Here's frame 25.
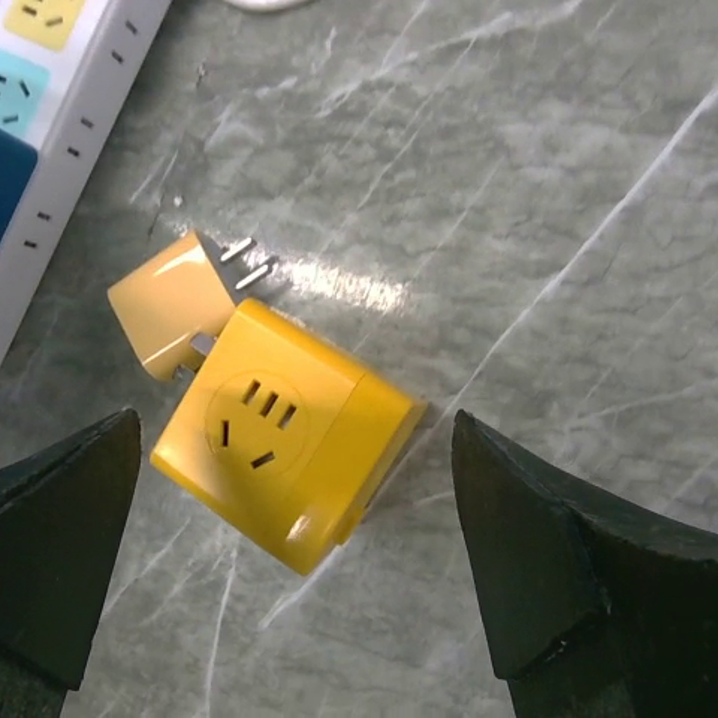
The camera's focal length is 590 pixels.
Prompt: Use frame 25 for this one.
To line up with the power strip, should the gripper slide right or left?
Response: Left

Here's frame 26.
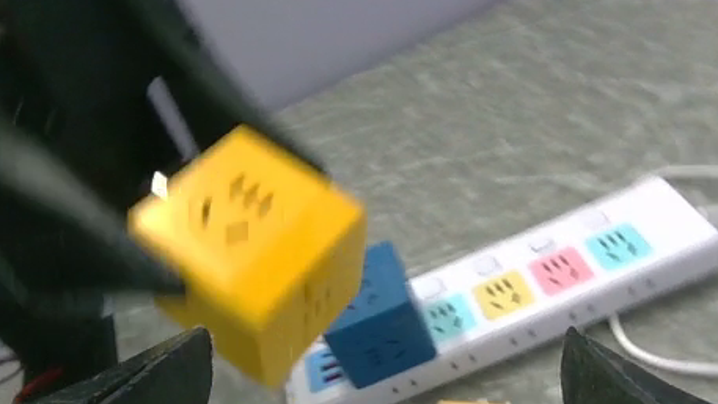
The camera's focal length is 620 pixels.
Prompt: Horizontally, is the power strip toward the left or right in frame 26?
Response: Right

